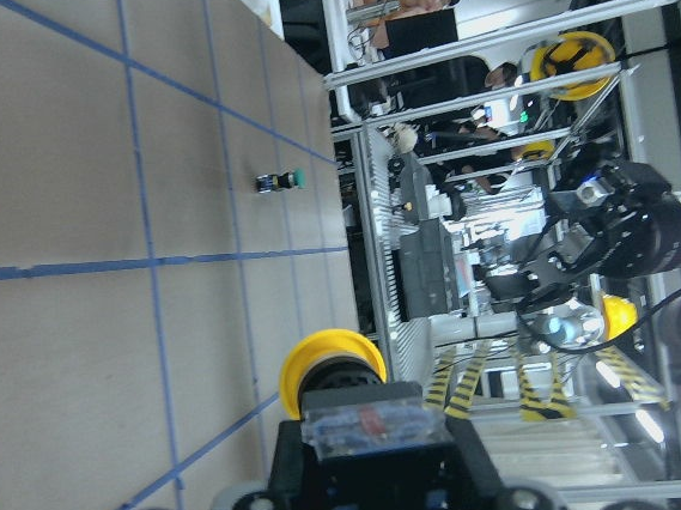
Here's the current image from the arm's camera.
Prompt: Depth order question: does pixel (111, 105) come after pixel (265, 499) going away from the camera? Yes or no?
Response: yes

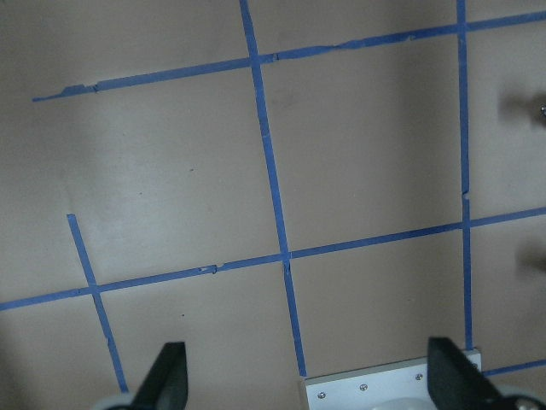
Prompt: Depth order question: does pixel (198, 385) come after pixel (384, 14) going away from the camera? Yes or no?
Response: yes

